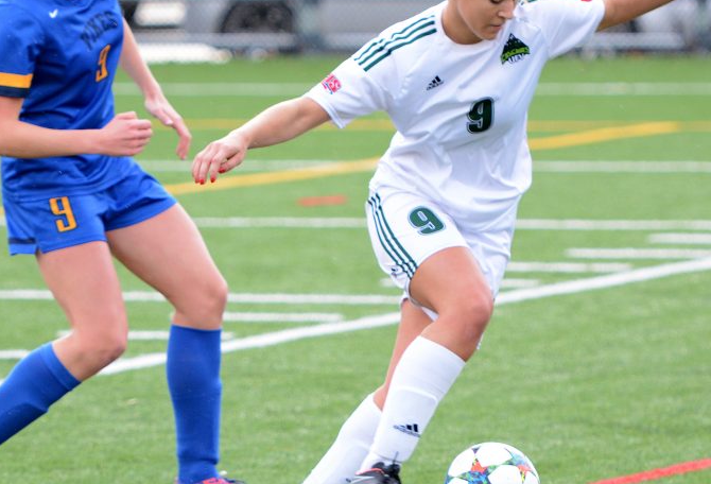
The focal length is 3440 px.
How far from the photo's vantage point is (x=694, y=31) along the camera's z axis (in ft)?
125

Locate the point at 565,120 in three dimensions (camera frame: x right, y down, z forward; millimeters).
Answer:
(1815, -1052, 29765)

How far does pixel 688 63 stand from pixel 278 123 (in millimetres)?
28856

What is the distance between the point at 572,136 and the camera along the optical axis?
27.8 meters

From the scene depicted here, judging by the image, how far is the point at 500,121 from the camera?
29.8 ft

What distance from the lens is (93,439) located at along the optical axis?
11792 mm

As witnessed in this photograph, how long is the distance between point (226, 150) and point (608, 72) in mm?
28346

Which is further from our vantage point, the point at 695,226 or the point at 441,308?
the point at 695,226

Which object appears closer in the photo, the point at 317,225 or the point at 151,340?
the point at 151,340

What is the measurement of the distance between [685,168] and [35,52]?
1496cm

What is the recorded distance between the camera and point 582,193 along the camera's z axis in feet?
73.5

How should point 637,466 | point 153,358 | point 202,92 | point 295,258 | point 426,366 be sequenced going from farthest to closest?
point 202,92 → point 295,258 → point 153,358 → point 637,466 → point 426,366

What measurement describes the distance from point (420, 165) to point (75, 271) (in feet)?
3.56

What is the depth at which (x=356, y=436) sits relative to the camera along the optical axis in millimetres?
9183

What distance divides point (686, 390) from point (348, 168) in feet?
40.3

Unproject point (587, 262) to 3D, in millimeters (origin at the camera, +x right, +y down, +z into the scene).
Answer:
(1205, 108, 17873)

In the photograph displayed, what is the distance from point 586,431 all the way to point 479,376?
173 centimetres

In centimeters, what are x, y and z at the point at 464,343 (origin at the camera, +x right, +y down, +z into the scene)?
(28, 26, 885)

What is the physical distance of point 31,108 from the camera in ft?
32.1

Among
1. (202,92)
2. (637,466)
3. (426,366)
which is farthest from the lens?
(202,92)

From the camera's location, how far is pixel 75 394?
13.1 meters

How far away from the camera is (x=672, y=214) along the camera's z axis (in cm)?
2049

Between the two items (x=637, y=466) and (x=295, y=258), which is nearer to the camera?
(x=637, y=466)
